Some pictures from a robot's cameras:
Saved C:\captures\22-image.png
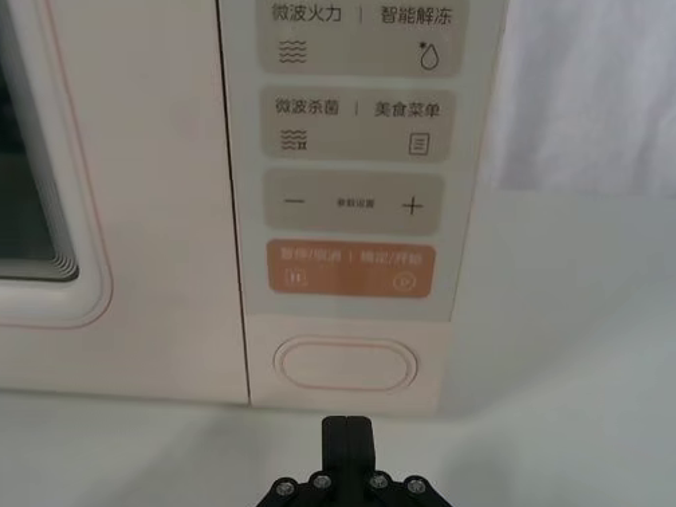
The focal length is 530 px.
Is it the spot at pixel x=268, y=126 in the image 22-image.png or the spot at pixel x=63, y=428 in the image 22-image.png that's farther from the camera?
The spot at pixel x=63, y=428 in the image 22-image.png.
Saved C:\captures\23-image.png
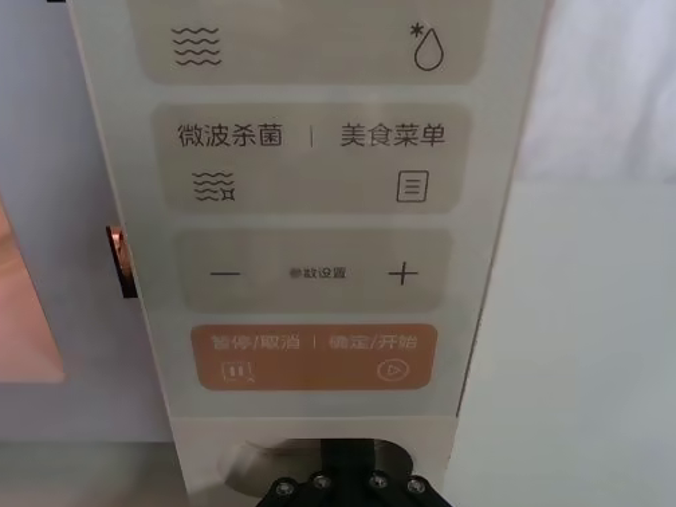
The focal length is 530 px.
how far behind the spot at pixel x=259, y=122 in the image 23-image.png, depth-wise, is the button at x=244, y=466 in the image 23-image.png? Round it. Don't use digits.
Six centimetres.
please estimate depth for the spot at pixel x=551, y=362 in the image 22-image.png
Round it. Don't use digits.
Twenty-eight centimetres.
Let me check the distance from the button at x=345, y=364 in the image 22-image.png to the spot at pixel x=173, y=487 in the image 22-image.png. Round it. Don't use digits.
Nine centimetres.
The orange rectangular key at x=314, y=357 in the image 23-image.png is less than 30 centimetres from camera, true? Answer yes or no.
Yes.
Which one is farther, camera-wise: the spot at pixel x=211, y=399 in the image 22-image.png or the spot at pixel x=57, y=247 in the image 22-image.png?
The spot at pixel x=211, y=399 in the image 22-image.png.
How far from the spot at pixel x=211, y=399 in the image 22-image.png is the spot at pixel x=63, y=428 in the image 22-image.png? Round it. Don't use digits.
Seven centimetres.
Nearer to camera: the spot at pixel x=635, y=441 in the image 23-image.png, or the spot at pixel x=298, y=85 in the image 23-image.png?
The spot at pixel x=298, y=85 in the image 23-image.png.
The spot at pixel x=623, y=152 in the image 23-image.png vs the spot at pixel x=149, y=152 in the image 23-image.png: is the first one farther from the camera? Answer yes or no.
Yes.
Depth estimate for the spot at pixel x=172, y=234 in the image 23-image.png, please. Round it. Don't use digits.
Eleven centimetres.
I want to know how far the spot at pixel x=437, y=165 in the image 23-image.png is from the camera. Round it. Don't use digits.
Ten centimetres.
